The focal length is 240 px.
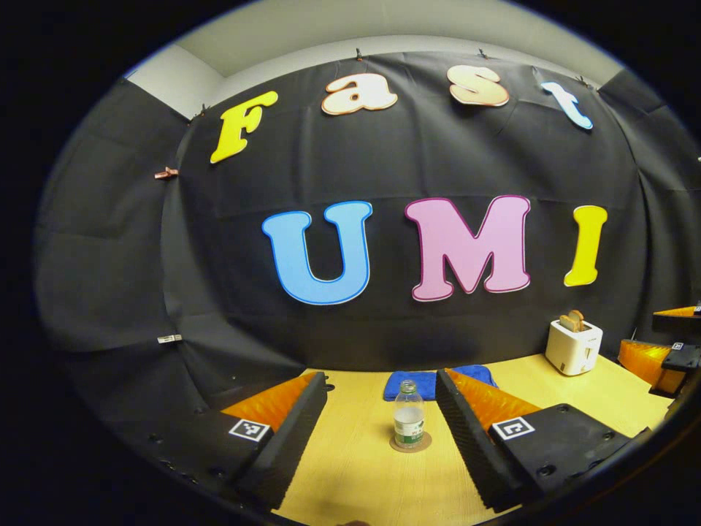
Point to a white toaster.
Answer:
(572, 345)

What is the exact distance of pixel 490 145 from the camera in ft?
1.58

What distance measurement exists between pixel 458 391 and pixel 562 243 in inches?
26.07

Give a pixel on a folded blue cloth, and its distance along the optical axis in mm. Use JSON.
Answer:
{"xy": [392, 387], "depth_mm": 577}

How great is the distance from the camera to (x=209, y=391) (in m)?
0.64

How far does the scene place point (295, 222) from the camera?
623 mm

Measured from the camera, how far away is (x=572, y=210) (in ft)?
1.41

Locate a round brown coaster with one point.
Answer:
(426, 441)

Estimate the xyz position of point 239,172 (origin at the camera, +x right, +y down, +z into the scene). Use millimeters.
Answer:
(-382, -342, 669)

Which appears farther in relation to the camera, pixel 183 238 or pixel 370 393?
pixel 183 238

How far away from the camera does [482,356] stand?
0.59m

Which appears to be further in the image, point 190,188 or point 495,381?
point 190,188

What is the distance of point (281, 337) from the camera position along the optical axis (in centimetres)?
72.0

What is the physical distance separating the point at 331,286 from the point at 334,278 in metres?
0.02

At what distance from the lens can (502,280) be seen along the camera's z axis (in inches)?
20.32

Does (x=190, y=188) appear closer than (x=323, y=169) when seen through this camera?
No

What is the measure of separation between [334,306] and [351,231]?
9.55 inches

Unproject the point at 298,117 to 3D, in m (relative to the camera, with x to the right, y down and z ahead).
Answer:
(-0.184, -0.519, 0.596)

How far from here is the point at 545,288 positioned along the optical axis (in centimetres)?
49.9

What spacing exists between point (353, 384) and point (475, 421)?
694 millimetres
